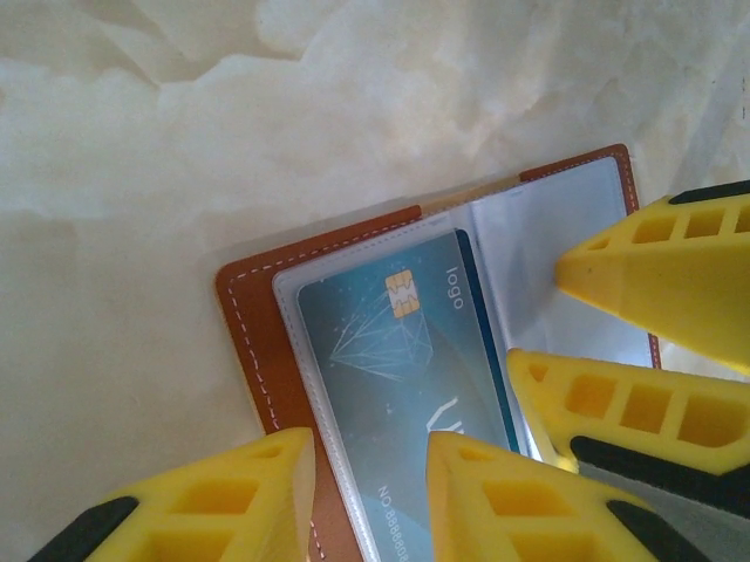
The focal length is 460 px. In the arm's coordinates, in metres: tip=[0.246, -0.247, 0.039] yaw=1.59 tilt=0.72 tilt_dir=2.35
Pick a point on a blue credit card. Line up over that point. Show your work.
Blue credit card: pixel (396, 324)
Spot straight below the gripper: (328, 429)
Offset right in the picture ≈ 0.018 m
Offset up in the picture ≈ 0.025 m
Picture right, in the arm's axes = (cos(yaw), sin(yaw)) = (cos(1.59), sin(1.59)) = (-0.019, 1.000)
Picture up, in the arm's axes = (-sin(yaw), cos(yaw)) = (-1.000, -0.019)
Move = offset right · picture right + offset up · picture up = 0.018 · (-0.019, 1.000) + 0.025 · (-1.000, -0.019) = (-0.025, 0.018) m
Target = tip + move = (0.246, -0.247) + (-0.025, 0.018) = (0.221, -0.229) m
Distance to move = √((-0.025)² + 0.018²) = 0.031 m
Lined up before moving (within 0.02 m)? 0.031 ≥ 0.02, so no
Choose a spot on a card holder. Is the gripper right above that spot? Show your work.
Card holder: pixel (513, 252)
Spot straight below the gripper: (328, 429)
Offset right in the picture ≈ 0.063 m
Offset up in the picture ≈ 0.046 m
Picture right, in the arm's axes = (cos(yaw), sin(yaw)) = (cos(1.59), sin(1.59)) = (-0.019, 1.000)
Picture up, in the arm's axes = (-sin(yaw), cos(yaw)) = (-1.000, -0.019)
Move = offset right · picture right + offset up · picture up = 0.063 · (-0.019, 1.000) + 0.046 · (-1.000, -0.019) = (-0.047, 0.062) m
Target = tip + move = (0.246, -0.247) + (-0.047, 0.062) = (0.199, -0.185) m
Distance to move = √((-0.047)² + 0.062²) = 0.078 m
Lined up (within 0.02 m)? 0.078 ≥ 0.02, so no
